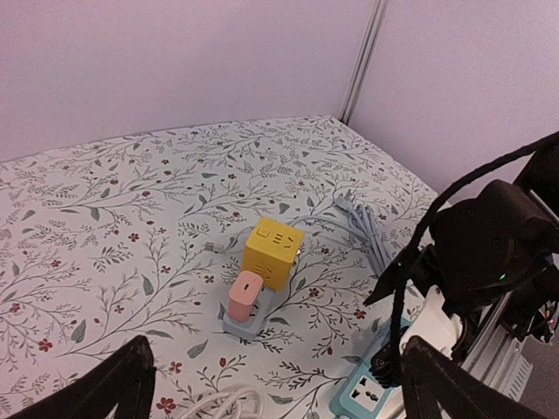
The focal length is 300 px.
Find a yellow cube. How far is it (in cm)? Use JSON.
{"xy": [274, 242], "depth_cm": 34.9}
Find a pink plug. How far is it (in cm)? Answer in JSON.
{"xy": [243, 292], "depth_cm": 30.5}
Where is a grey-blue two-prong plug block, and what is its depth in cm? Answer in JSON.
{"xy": [245, 331], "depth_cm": 31.5}
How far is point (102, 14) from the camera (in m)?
0.425
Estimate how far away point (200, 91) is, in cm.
66.6
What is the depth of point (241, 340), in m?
0.331
